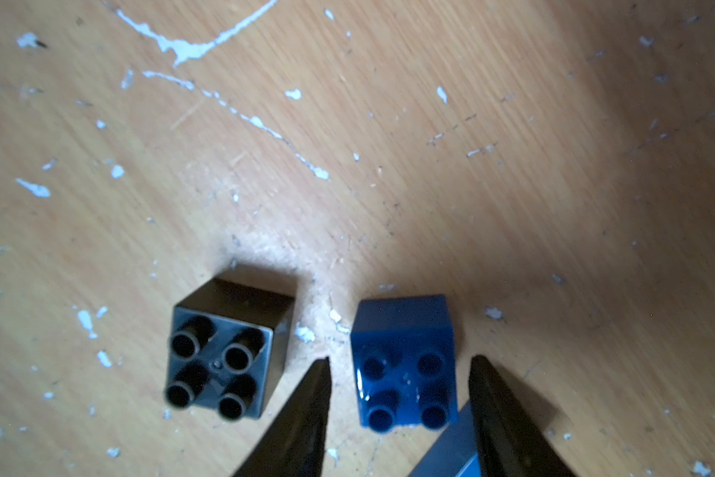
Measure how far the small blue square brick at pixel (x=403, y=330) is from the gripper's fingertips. Around 1.5 cm to the small blue square brick at pixel (x=403, y=330).
